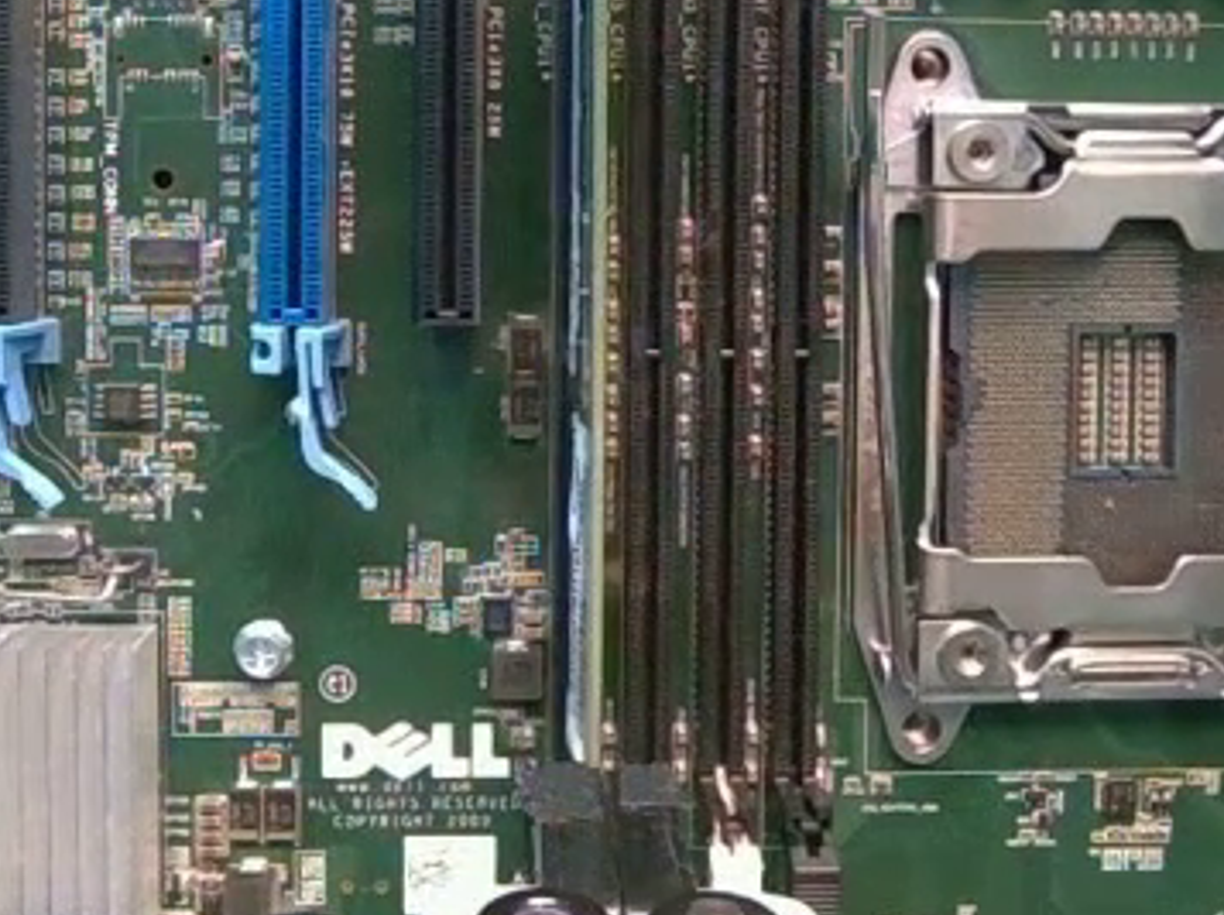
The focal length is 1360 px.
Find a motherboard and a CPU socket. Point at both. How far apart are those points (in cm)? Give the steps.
Motherboard: at (200, 577), depth ≈ 18.9 cm
CPU socket: at (1126, 388), depth ≈ 19.0 cm
Gap across the image ≈ 13.3 cm
Depth gap = 19.0 - 18.9 = 0.1 cm
Distance = √(gap across the image² + depth gap²) = √(13.3² + 0.1²) = 13.3 cm
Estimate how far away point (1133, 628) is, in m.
0.189
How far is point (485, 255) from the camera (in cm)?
18.9
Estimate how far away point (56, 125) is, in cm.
18.7
